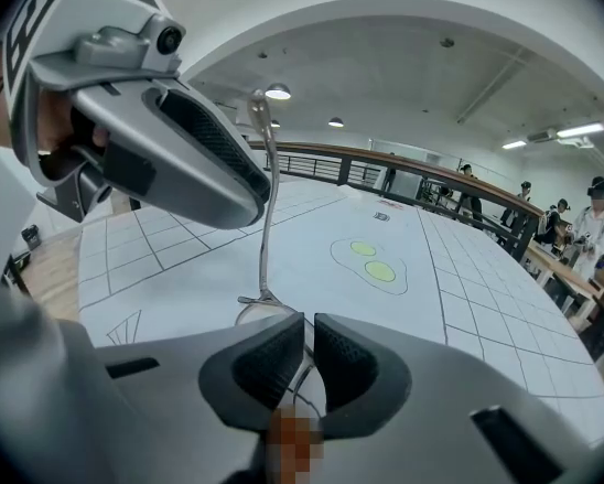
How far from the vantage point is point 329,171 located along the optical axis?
19.138ft

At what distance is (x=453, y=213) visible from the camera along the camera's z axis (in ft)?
2.41

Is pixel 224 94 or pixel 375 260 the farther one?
pixel 224 94

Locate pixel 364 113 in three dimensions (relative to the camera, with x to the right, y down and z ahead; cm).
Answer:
(192.0, -406.4, 421.6)

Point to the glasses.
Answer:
[262, 309]

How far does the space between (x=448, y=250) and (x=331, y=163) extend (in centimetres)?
599.5

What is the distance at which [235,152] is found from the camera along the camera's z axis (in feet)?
0.29

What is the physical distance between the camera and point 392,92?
3132mm

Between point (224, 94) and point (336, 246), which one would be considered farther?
point (224, 94)

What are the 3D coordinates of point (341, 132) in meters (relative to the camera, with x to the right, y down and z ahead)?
(1.329, -3.801, 5.054)

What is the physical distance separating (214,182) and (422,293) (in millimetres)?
244

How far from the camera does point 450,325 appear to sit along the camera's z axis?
13.5cm

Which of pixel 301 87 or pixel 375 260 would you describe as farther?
pixel 301 87

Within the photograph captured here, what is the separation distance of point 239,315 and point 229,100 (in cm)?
620.0

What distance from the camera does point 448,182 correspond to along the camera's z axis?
27.60 inches

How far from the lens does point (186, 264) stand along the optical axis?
7.34 inches

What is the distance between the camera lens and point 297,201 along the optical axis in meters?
0.49

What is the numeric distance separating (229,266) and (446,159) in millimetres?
6760
